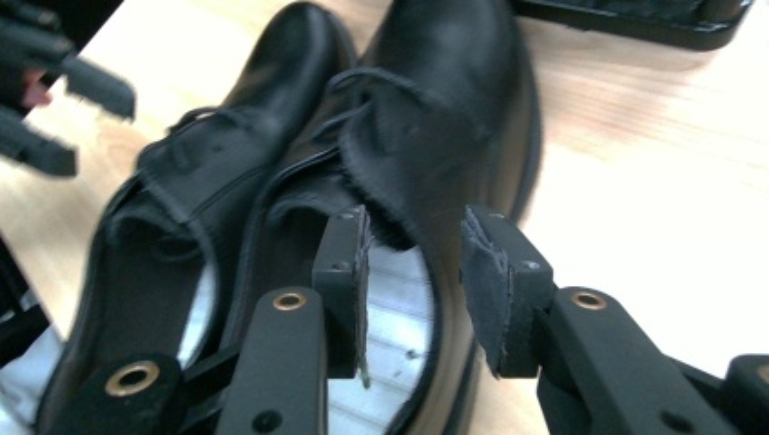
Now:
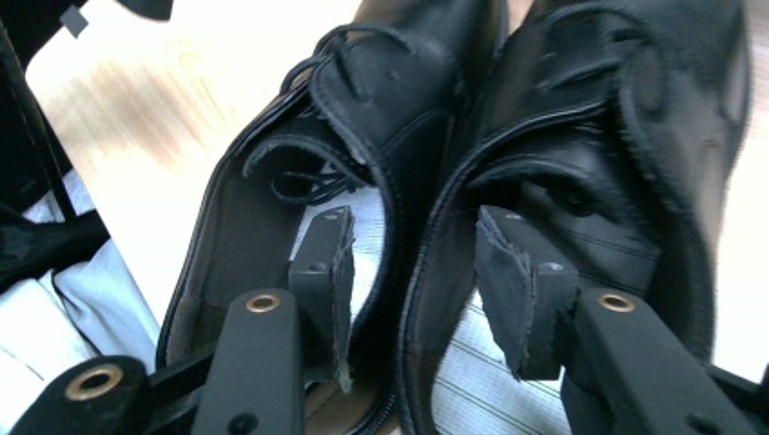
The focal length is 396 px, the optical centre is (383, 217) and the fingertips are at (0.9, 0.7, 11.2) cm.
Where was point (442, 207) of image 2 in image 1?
[251, 246]
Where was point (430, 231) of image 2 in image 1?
[243, 266]
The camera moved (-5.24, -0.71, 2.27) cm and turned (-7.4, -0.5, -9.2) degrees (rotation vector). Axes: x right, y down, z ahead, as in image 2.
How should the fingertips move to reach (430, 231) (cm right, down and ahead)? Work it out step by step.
In image 1: (243, 266)
Lens distortion: small
Corrected for the turn = (243, 266) rotated by (7.4, 0.5, 9.2) degrees = (246, 192)
Disparity in x = 246 - 430 = -184 px
Pixels from centre = 246 - 383 = -137 px
Depth = (focal length · move right - pixels from centre · move ahead) / disparity = (396 · (-5.24) - (-137) · 2.27) / (-184) = (-2075.04 - (-310.99)) / (-184) = -1764.05 / (-184) = 9.6 cm
Right of the camera = (x - centre x) · depth / focal length = (430 - 383) · 9.6 / 396 = 1.1 cm
Down from the camera = (y - centre y) · depth / focal length = (231 - 217) · 9.6 / 396 = 0.3 cm
Offset = (right, down, depth) - fingertips = (1.1, 0.3, 9.6) - (0.9, 0.7, 11.2) = (0.2, -0.4, -1.6) cm
Is that point where the fingertips would close? yes
